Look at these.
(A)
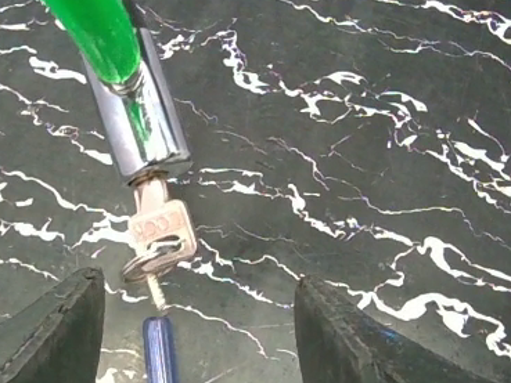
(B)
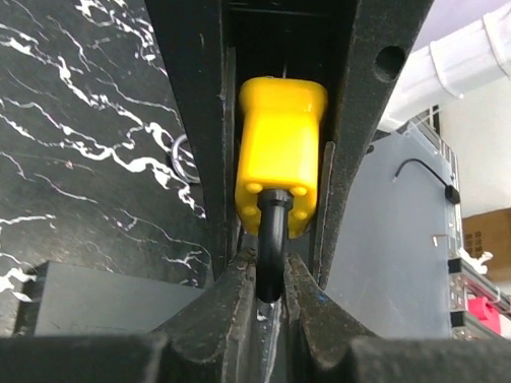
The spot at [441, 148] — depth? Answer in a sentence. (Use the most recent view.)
The z-distance from the camera to the spot at [441, 148] is 39.1 inches.

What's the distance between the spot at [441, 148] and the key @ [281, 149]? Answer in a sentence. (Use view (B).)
As the crow flies, the spot at [441, 148] to the key @ [281, 149] is 38.1 inches.

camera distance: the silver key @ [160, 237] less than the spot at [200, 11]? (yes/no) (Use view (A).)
yes

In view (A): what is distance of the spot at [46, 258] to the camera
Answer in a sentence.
From where the picture was taken, the spot at [46, 258] is about 15.1 inches away.

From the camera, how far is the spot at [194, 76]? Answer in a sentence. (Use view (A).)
In camera coordinates, the spot at [194, 76] has a depth of 18.2 inches.

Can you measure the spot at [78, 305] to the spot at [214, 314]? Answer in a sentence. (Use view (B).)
The direct distance between the spot at [78, 305] and the spot at [214, 314] works out to 10.9 inches.

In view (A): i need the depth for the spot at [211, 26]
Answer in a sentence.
Judging by eye, the spot at [211, 26] is 19.1 inches from the camera.

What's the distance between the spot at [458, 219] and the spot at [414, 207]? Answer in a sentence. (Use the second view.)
The vector from the spot at [458, 219] to the spot at [414, 207] has a length of 7.9 inches.

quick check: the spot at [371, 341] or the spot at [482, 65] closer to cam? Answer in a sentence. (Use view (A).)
The spot at [371, 341] and the spot at [482, 65] differ in depth, and the closer of them is the spot at [371, 341].

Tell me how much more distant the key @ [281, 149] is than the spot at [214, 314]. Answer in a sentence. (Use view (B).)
Along the optical axis, the key @ [281, 149] lies beyond the spot at [214, 314] by 1.5 inches.

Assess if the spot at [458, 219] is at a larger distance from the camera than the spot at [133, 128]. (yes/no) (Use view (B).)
yes

